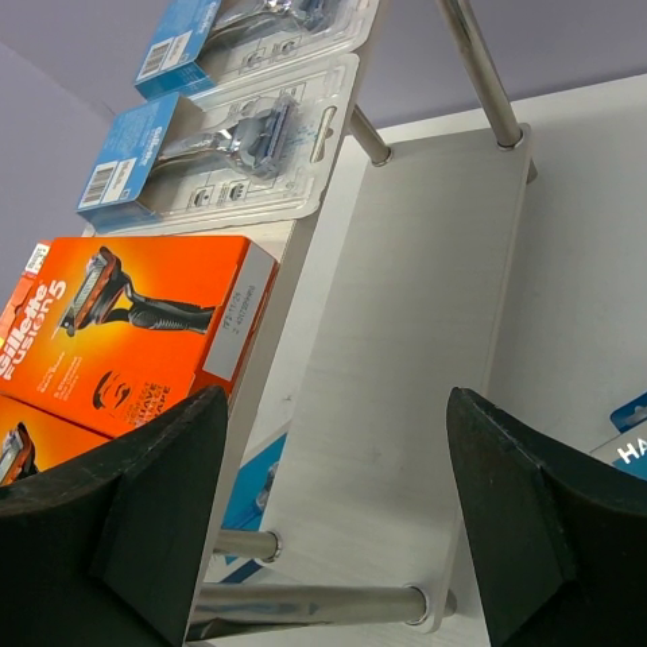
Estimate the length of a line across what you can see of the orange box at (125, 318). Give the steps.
Physical span ≈ 9.8 cm
Endpoints: (86, 426), (156, 238)
Span in pixels = √((156 - 86)² + (426 - 238)²) = 201 px
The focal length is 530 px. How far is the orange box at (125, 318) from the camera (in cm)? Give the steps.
Distance from the camera = focal length · physical span / span in pixels = 530 · 9.8 / 201 = 25.8 cm
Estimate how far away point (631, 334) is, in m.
0.482
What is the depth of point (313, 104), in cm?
28.6
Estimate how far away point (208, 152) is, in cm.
30.4
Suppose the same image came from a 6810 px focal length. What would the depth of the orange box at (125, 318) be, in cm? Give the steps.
Distance from the camera = focal length · physical span / span in pixels = 6810 · 9.8 / 201 = 332.0 cm
